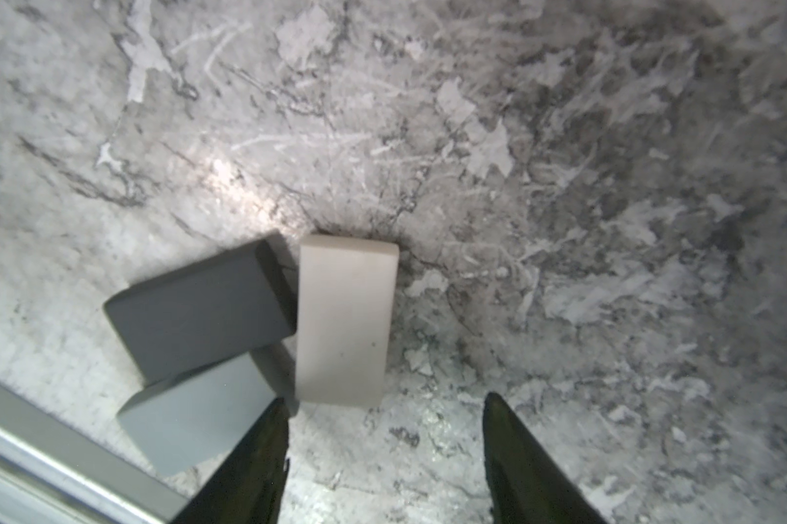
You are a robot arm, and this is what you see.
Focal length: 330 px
**Question:** After turning the printed photo 180 degrees, which side of the white eraser @ (x=348, y=269) is the dark grey eraser @ (x=220, y=307) on, right or left?
**Answer:** right

**Question:** A cursor meant for the dark grey eraser @ (x=220, y=307) was placed on the white eraser @ (x=348, y=269) by mistake. Which direction, as seen in this photo, corrects it: left or right?
**Answer:** left

